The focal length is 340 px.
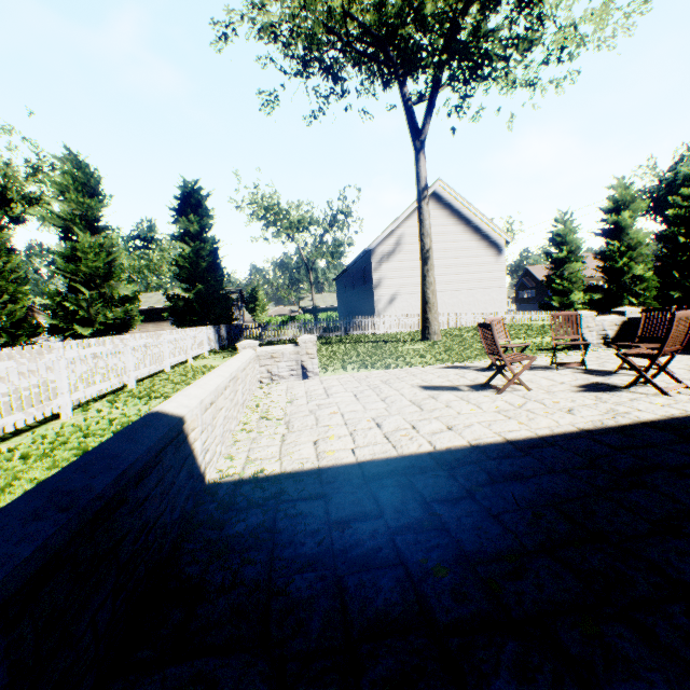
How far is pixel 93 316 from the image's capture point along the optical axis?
75.4 ft

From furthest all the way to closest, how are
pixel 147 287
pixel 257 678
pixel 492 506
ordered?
pixel 147 287 → pixel 492 506 → pixel 257 678

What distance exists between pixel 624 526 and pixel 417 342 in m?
12.9

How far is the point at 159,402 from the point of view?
7.09 meters

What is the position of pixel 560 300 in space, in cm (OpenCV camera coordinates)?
(1974, -411, 3166)

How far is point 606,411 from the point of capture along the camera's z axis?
4258 millimetres

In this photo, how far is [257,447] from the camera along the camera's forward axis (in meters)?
3.96

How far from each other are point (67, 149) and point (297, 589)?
31189 mm

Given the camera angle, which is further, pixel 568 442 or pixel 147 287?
pixel 147 287

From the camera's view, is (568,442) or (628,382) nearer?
(568,442)

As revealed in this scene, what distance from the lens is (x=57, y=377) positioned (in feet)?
20.4

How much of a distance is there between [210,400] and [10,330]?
28.5 metres

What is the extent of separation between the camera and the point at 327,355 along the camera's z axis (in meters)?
12.7

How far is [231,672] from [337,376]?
22.0 ft

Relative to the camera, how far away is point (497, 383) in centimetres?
619

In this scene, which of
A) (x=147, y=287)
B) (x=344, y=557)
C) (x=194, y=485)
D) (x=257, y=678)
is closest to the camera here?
(x=257, y=678)

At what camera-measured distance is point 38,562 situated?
112 centimetres

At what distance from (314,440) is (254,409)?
1979 mm

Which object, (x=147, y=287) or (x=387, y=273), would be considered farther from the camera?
(x=147, y=287)

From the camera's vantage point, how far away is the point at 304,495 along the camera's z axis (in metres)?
2.82

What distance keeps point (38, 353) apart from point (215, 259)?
21.2 m

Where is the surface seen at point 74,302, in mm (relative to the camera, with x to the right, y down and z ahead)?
(-17307, -2729, 22109)

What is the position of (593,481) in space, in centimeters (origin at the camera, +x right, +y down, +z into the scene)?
(193, 106, 269)
